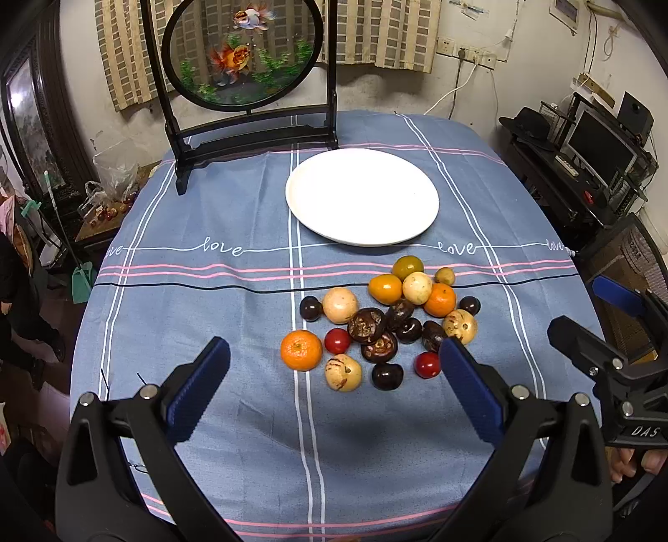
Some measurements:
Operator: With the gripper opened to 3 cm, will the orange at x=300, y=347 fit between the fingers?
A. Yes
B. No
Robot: B
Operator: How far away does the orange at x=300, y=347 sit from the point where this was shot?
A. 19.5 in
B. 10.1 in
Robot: B
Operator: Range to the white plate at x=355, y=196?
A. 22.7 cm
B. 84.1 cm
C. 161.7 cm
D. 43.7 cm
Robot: D
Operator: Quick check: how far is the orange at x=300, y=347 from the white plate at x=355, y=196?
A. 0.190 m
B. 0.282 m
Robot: B
